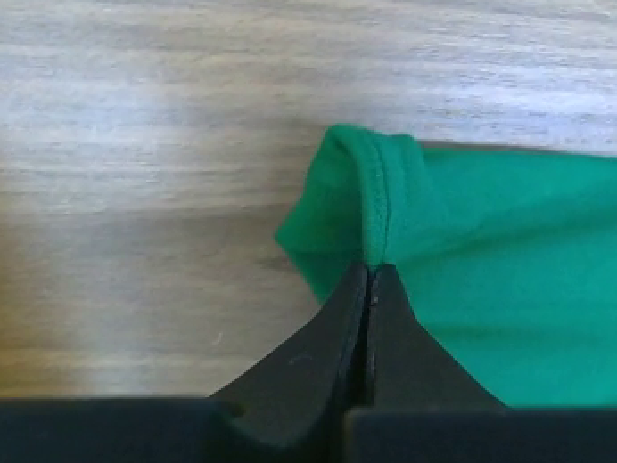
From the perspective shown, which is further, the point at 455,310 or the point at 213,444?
the point at 455,310

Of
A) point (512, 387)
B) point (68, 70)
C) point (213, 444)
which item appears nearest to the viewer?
point (213, 444)

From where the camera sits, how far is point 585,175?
20.0 centimetres

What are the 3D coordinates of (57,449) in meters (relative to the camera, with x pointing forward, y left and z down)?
(0.035, 0.012, 0.010)

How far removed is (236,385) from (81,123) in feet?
0.388

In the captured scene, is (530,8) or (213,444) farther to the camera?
(530,8)

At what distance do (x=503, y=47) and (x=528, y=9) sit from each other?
1.3 cm

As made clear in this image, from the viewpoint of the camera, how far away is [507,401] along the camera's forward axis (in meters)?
0.210

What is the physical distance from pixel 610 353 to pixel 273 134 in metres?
0.125

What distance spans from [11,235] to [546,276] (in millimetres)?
147

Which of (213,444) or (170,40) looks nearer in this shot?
(213,444)

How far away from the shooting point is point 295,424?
70 mm

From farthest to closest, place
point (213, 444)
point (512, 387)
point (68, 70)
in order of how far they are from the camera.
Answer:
point (512, 387), point (68, 70), point (213, 444)

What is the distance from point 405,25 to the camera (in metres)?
0.190

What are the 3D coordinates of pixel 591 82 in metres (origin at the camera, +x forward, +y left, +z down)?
(0.200, -0.085, -0.045)

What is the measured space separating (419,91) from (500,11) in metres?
0.033

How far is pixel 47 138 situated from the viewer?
7.31 inches

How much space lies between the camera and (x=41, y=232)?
7.48 inches

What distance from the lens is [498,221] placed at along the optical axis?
0.198 meters

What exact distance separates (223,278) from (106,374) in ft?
0.133

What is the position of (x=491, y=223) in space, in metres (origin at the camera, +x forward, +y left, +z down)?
(0.198, -0.053, -0.002)

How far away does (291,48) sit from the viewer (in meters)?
0.188

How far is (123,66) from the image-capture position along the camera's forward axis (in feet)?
0.604
